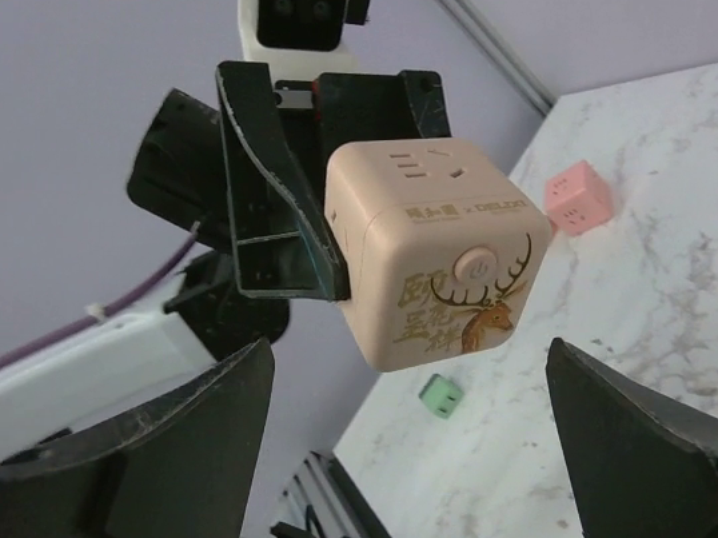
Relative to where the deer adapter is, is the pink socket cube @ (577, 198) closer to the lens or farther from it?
Farther.
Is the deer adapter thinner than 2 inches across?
No.
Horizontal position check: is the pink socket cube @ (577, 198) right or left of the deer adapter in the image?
Right.
